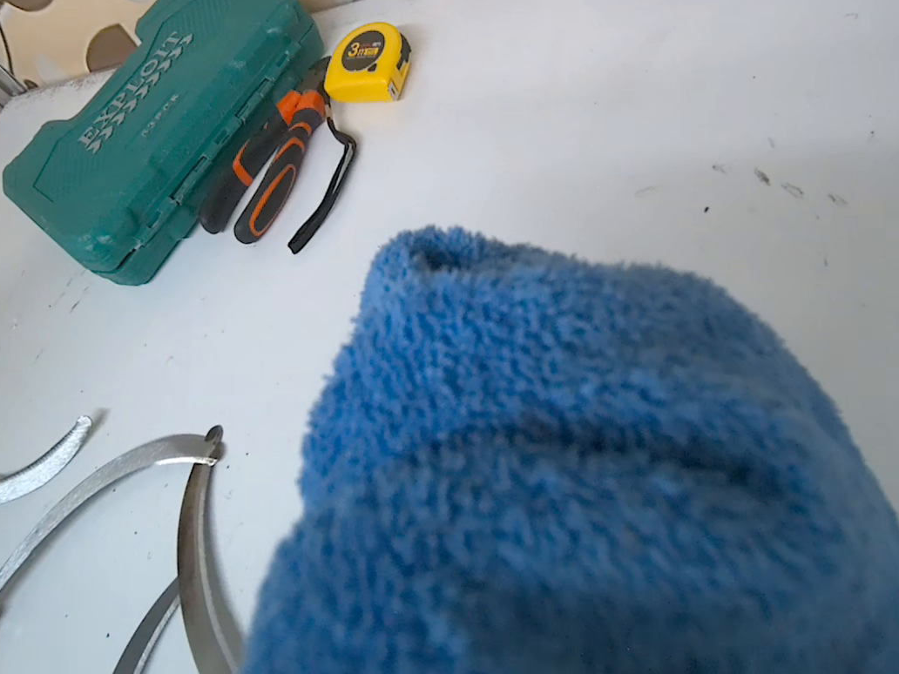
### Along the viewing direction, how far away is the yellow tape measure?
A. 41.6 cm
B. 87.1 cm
A. 41.6 cm

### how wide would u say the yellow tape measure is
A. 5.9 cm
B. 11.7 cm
A. 5.9 cm

